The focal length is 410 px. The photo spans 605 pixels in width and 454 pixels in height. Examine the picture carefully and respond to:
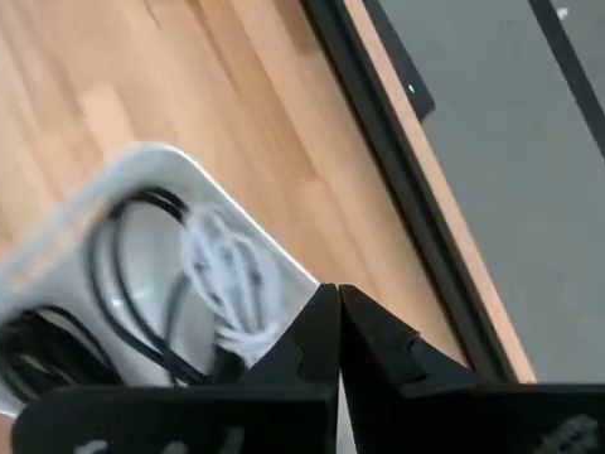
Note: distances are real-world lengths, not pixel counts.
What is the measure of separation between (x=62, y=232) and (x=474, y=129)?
1104 mm

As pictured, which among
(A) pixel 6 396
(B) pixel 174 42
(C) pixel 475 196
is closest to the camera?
(A) pixel 6 396

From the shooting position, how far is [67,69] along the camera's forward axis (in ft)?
0.821

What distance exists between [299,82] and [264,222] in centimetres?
9.6

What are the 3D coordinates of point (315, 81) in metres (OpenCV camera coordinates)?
(0.009, -0.097, 0.273)

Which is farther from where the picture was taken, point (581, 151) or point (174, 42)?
point (581, 151)

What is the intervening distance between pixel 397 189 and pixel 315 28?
0.404ft

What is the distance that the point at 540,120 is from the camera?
3.846 feet

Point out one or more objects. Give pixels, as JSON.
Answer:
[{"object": "white cable", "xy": [222, 273]}]

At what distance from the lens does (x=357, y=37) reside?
265mm

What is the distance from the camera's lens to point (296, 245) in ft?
0.849

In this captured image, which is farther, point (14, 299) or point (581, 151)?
point (581, 151)

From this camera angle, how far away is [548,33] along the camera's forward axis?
47.28 inches

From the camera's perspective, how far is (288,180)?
262 mm

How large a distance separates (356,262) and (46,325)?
0.183 m

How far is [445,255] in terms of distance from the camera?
0.257 metres

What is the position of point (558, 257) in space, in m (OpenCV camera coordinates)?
(0.708, 0.085, 1.132)

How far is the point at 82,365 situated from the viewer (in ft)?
0.735
